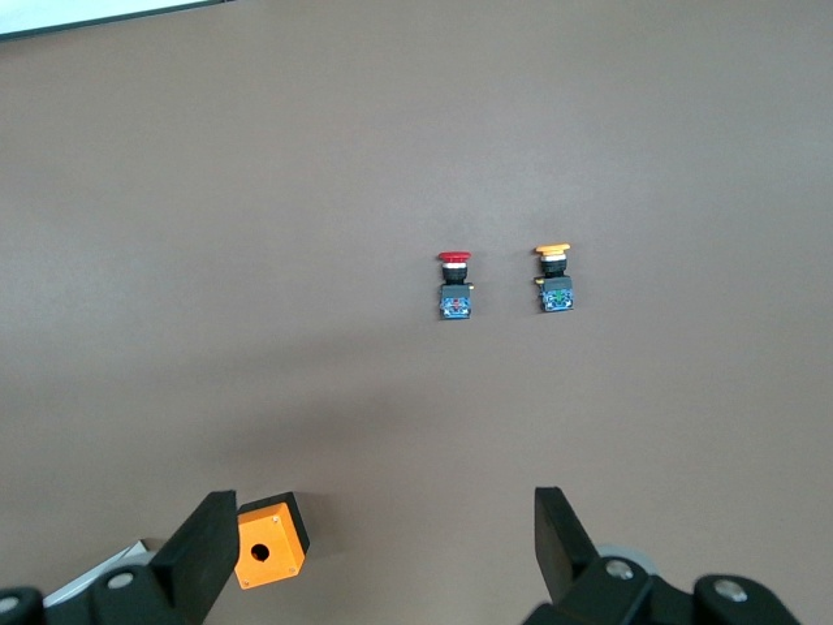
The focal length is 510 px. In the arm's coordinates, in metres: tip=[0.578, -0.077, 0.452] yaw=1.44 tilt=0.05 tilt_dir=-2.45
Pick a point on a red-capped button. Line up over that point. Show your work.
Red-capped button: pixel (453, 284)
Going straight down, the gripper lands at: (422, 334)
Gap right in the image ≈ 0.038 m
Gap up in the image ≈ 0.061 m
Image right, in the arm's axes = (cos(yaw), sin(yaw)) = (cos(1.44), sin(1.44)) = (0.130, 0.991)
Image up, in the arm's axes = (-sin(yaw), cos(yaw)) = (-0.991, 0.130)
Move = gap right × image right + gap up × image up = 0.038 × (0.130, 0.991) + 0.061 × (-0.991, 0.130) = (-0.056, 0.046) m
Goal = tip + move = (0.578, -0.077) + (-0.056, 0.046) = (0.522, -0.031) m
Distance to move = √((-0.056)² + 0.046²) = 0.072 m
Lined up before moving (within 0.02 m)? 0.072 ≥ 0.02, so no
